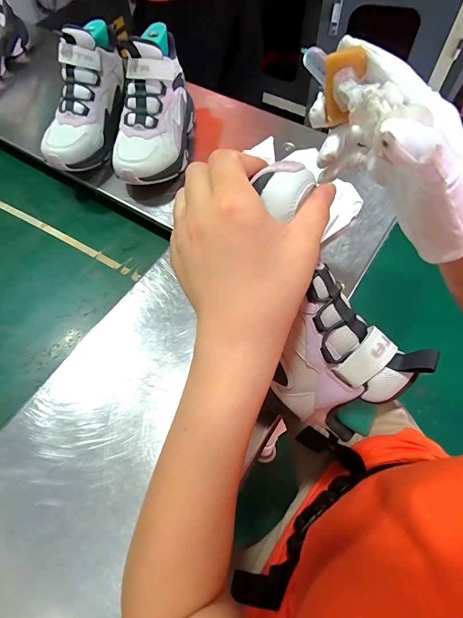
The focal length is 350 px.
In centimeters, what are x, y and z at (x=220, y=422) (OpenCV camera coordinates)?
(-0.6, 6.4, 20.2)

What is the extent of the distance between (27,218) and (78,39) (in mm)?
261

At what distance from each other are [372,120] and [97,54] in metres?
0.465

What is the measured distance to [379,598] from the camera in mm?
211

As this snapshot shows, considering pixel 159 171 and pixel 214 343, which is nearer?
pixel 214 343

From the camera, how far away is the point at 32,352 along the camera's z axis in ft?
1.467

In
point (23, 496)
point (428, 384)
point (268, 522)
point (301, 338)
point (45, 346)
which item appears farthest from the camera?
point (428, 384)

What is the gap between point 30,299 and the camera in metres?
0.483

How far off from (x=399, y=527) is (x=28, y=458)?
0.345 metres

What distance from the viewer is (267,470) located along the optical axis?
3.014 ft

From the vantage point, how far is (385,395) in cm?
25.6

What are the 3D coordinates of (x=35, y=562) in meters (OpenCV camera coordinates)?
(-0.182, 0.236, 0.330)

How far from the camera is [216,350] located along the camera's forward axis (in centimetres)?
20.5

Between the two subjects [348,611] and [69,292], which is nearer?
[348,611]

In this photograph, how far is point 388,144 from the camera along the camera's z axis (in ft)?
0.630

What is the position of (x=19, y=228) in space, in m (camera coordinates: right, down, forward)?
(-0.326, -0.124, 0.545)

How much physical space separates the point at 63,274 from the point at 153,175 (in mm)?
190

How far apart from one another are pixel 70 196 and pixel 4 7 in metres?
0.442

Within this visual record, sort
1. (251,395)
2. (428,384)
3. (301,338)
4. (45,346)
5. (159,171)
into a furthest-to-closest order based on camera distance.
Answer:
1. (428,384)
2. (159,171)
3. (45,346)
4. (301,338)
5. (251,395)

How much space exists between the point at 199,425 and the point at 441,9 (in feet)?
4.984

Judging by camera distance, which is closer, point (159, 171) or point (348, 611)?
point (348, 611)

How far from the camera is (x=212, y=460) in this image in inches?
8.05

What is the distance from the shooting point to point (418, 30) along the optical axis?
1.176 m
